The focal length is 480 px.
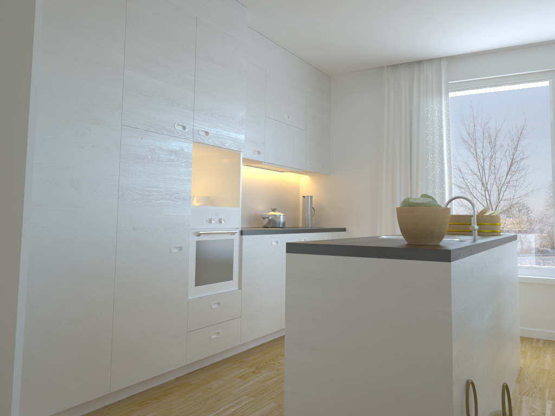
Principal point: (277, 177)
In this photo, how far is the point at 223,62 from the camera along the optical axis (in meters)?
3.51

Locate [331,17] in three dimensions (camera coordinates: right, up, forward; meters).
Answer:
(0.45, 1.32, 3.96)

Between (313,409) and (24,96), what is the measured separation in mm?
1380

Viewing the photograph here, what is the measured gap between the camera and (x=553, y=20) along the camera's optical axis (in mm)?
3951

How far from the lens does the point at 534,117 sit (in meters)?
4.57

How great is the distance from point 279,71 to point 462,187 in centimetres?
218

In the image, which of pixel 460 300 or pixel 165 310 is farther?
pixel 165 310

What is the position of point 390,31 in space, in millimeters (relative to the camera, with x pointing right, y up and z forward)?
(996, 1293, 4227)

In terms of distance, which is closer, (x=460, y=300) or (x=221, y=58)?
(x=460, y=300)

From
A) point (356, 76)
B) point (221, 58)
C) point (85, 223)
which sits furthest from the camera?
point (356, 76)

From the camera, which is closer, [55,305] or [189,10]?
[55,305]

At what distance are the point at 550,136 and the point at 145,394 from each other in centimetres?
408

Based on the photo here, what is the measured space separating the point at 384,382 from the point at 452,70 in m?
4.03

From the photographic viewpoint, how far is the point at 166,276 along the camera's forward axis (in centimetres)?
294

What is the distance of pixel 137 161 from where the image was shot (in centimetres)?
277

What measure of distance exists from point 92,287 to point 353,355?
148 centimetres

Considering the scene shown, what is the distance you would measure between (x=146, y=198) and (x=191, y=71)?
0.93m

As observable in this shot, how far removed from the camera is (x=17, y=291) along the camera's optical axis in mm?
1174

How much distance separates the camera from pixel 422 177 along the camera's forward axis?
16.0 ft

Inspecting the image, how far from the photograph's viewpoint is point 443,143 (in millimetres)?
4821

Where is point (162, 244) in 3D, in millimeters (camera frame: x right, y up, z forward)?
(-700, -405, 2927)

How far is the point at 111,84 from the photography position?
263 centimetres

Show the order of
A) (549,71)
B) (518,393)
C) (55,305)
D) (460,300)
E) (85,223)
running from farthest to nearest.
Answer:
1. (549,71)
2. (518,393)
3. (85,223)
4. (55,305)
5. (460,300)
